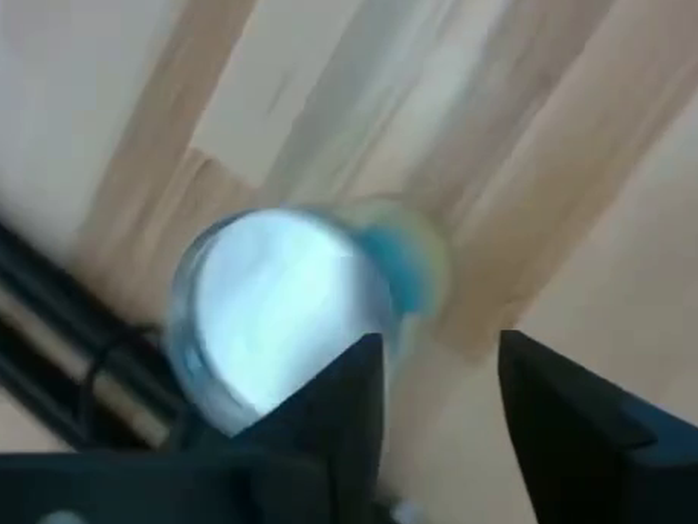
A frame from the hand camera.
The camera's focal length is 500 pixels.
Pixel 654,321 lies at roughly 19.1 centimetres from the camera.
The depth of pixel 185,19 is 24.3 centimetres.
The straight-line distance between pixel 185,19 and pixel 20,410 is 22.4 centimetres.
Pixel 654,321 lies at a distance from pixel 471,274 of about 7.7 centimetres.
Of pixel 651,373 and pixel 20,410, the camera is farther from pixel 20,410.
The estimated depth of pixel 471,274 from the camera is 21.3 centimetres.
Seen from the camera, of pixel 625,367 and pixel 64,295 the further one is pixel 64,295.
